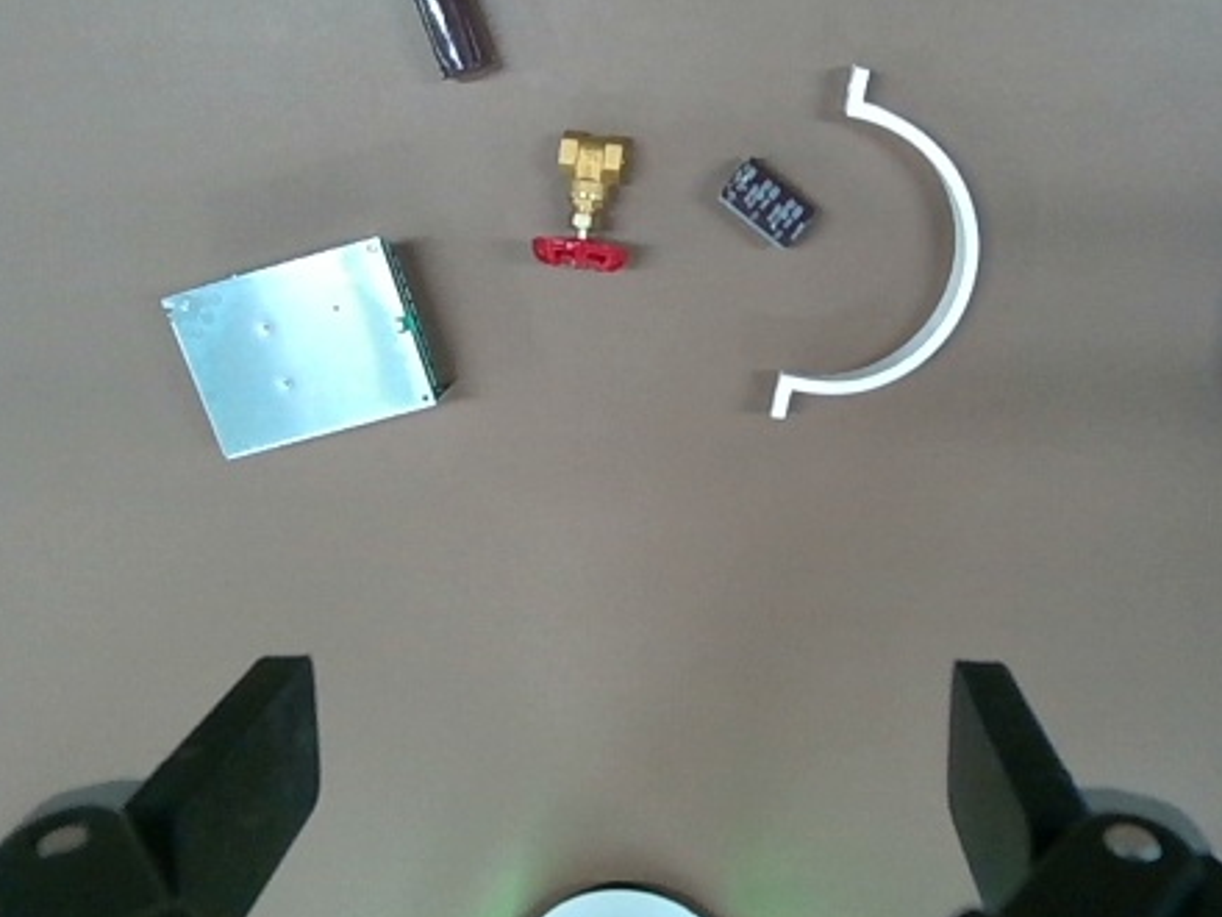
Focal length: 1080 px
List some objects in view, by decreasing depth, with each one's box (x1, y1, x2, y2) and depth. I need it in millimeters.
silver metal box: [164, 239, 442, 458], 591 mm
white curved plastic handle: [772, 67, 980, 420], 586 mm
small black capacitor: [719, 158, 819, 247], 580 mm
brass valve: [558, 131, 630, 239], 578 mm

